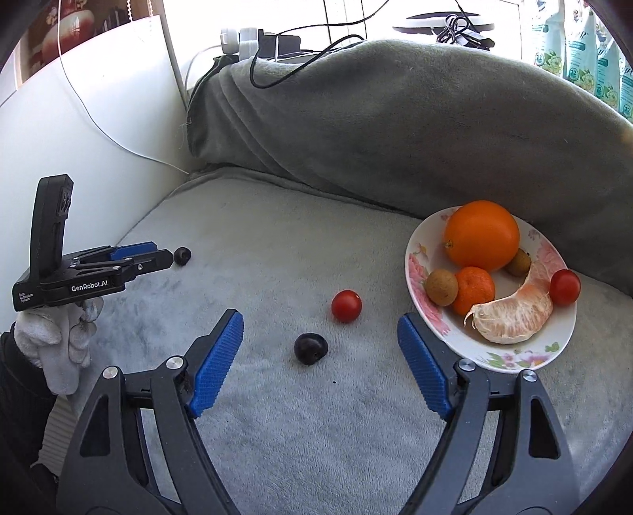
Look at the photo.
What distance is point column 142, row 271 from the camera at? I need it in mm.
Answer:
179 mm
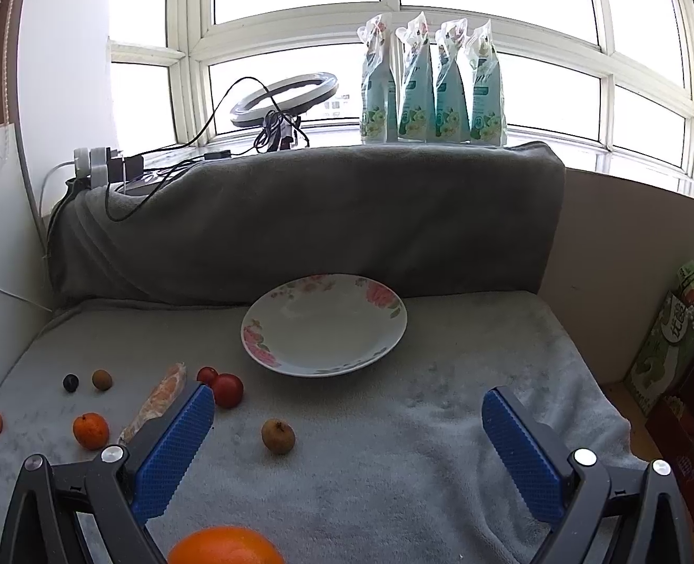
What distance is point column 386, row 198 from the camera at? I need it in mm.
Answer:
359 mm
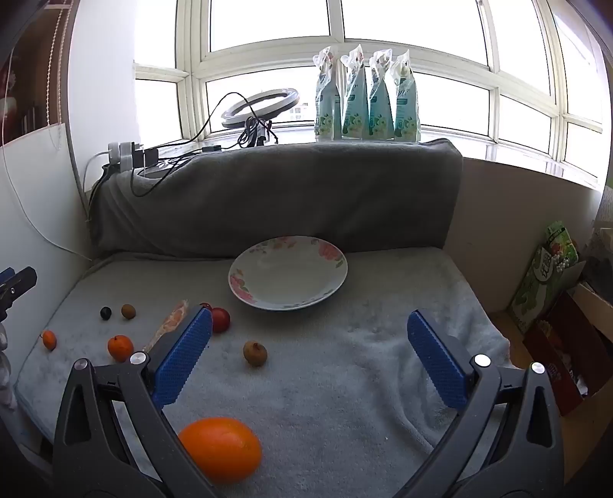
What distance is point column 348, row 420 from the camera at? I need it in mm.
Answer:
175 mm
